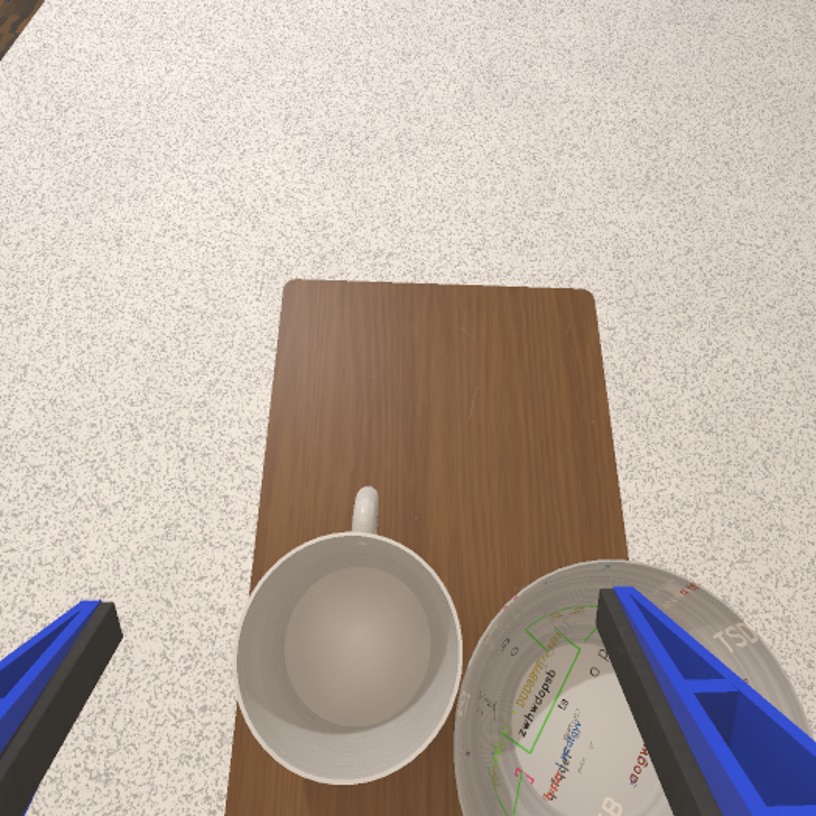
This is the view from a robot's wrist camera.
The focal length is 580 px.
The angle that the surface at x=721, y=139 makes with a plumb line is 90°.
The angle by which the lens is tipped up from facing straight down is 20°.
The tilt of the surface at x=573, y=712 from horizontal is 0°.
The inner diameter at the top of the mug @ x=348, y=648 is 8.2 cm.
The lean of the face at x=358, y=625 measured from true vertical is 90°.
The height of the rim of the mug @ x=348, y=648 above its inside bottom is 10.1 cm.
